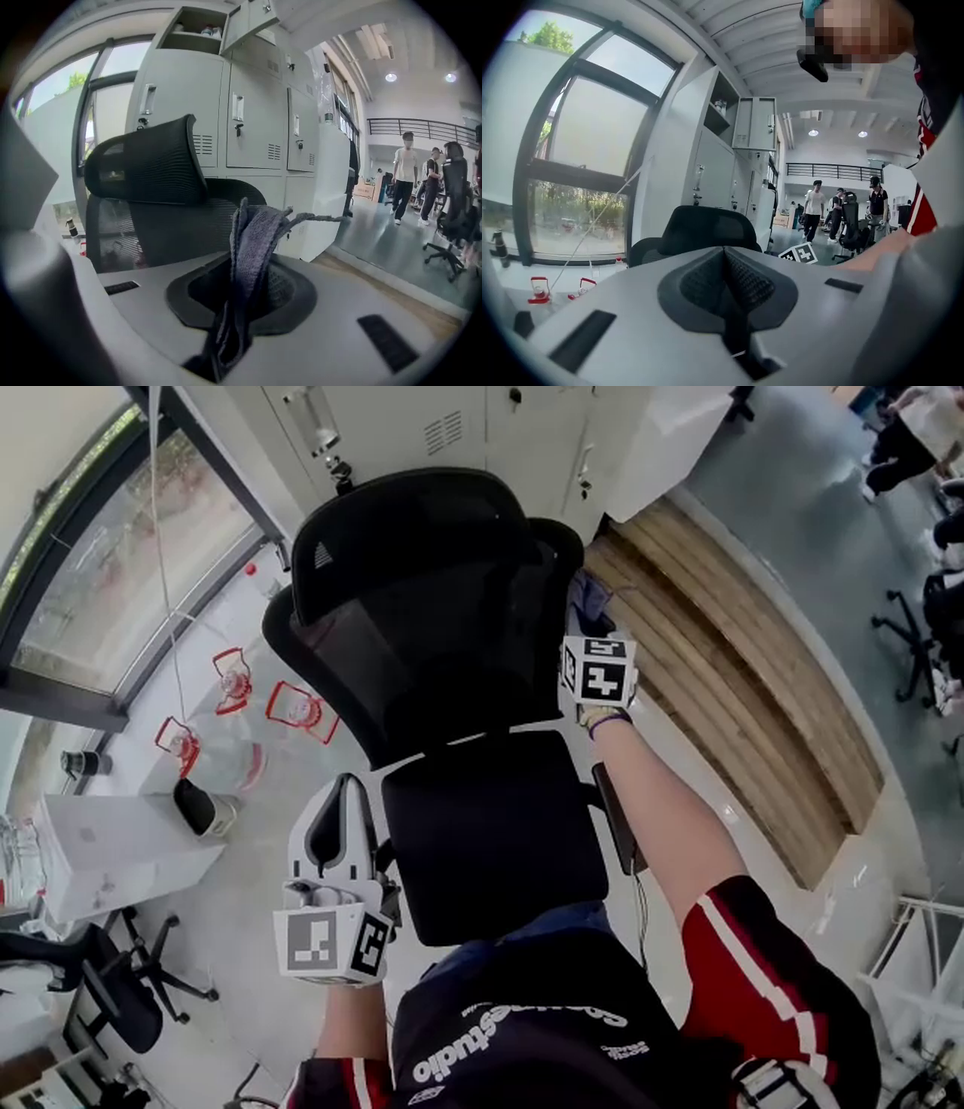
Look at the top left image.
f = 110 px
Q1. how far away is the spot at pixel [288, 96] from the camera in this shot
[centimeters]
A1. approximately 44.7 cm

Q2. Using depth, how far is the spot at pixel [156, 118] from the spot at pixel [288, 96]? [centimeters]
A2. approximately 57.4 cm

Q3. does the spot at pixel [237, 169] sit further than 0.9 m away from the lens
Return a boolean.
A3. false

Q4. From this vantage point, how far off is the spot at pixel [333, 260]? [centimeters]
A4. approximately 80.7 cm

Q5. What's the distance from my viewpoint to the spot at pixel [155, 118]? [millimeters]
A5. approximately 245 mm

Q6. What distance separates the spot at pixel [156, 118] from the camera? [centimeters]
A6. approximately 24.7 cm

